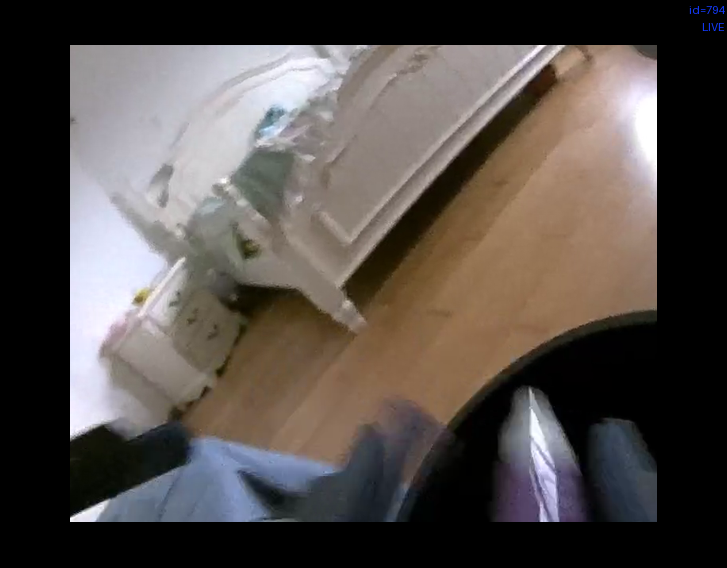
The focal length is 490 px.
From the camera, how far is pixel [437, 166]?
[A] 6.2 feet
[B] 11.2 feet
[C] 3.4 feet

[A] 6.2 feet

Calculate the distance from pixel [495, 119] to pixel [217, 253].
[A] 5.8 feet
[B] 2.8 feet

[A] 5.8 feet

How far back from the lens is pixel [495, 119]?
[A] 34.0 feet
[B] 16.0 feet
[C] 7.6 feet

[C] 7.6 feet

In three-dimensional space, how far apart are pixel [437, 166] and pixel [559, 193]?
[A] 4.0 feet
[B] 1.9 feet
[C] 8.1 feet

[B] 1.9 feet

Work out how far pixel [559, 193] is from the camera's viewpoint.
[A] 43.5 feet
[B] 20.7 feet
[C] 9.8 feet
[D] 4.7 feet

[D] 4.7 feet

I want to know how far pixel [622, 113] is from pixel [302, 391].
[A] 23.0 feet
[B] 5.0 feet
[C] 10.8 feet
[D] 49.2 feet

[B] 5.0 feet

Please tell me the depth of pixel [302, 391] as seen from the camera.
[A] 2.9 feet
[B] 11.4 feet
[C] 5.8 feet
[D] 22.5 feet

[C] 5.8 feet

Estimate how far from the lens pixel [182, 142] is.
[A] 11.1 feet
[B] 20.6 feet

[A] 11.1 feet

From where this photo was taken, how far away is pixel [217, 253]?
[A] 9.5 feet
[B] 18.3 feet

[A] 9.5 feet

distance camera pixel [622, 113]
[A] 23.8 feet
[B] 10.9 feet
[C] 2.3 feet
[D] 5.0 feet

[D] 5.0 feet

